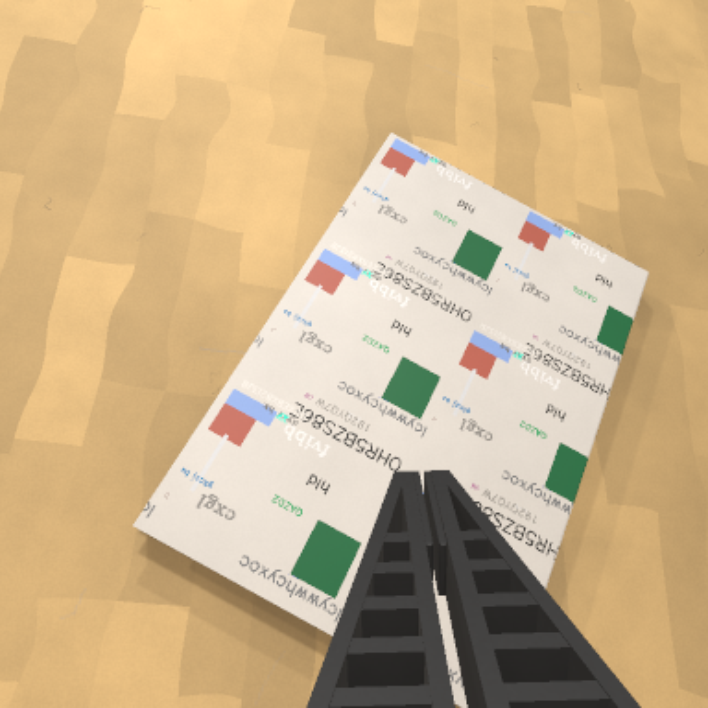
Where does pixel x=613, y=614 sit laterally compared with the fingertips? 7.8 cm to the right
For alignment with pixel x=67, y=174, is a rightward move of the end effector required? No
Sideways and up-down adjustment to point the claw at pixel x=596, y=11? 12.3 cm to the right / 13.6 cm up
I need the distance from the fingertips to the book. 10.8 cm
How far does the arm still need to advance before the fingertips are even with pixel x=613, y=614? 7.4 cm
